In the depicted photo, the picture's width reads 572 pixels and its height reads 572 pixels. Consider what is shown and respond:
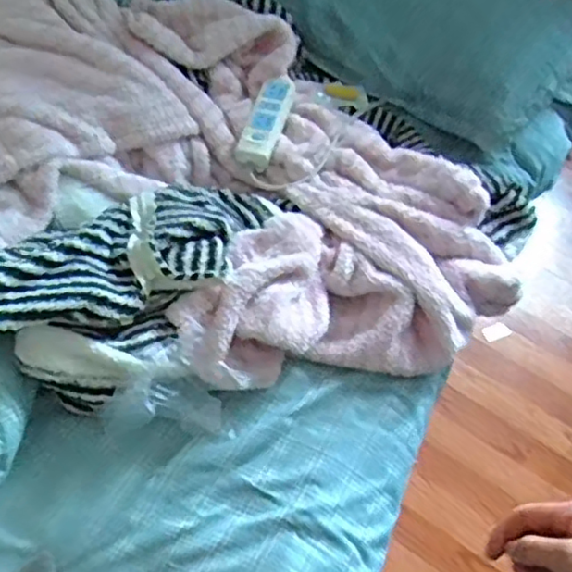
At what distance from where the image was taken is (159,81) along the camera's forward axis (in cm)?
94.0

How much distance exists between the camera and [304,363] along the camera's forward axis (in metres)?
0.867

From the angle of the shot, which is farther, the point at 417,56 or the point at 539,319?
the point at 539,319

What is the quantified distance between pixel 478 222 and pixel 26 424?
706 millimetres

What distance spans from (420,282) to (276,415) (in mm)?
255

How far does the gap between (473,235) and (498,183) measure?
0.444ft

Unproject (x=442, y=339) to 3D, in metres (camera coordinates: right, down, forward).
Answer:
(0.208, 0.071, 0.889)

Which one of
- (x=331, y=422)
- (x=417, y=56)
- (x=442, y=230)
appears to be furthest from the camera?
(x=417, y=56)

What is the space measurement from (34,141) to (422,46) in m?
0.631

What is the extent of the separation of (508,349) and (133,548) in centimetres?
106.5

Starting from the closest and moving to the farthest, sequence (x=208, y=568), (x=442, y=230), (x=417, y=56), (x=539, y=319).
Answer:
(x=208, y=568)
(x=442, y=230)
(x=417, y=56)
(x=539, y=319)

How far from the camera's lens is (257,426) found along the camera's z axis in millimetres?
825

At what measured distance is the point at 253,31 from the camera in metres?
1.022

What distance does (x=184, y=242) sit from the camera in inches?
32.80

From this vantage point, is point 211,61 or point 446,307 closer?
point 446,307

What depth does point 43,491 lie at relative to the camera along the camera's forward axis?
0.756 meters

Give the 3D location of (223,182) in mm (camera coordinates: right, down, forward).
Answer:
(-97, -159, 996)

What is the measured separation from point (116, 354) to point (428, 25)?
733mm

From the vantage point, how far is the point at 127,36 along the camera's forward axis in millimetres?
950

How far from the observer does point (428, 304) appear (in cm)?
87.0

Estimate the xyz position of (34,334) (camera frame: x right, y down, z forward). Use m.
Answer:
(-0.290, 0.056, 0.735)

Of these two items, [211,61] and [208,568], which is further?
[211,61]

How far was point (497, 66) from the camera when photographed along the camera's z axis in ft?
3.454
